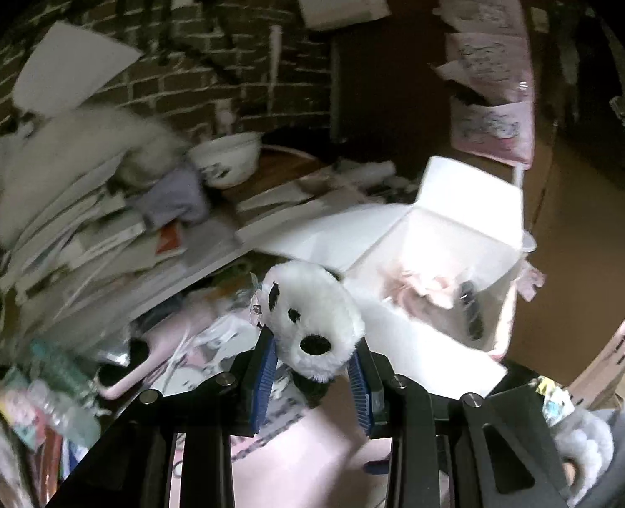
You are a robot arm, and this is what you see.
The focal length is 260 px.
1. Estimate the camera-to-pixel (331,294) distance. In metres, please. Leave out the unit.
0.11
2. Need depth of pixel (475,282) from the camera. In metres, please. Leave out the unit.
0.28
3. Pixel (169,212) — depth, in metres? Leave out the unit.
0.30
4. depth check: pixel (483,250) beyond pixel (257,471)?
yes
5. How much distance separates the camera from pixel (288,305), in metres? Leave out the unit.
0.11
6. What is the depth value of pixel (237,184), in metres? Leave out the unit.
0.35
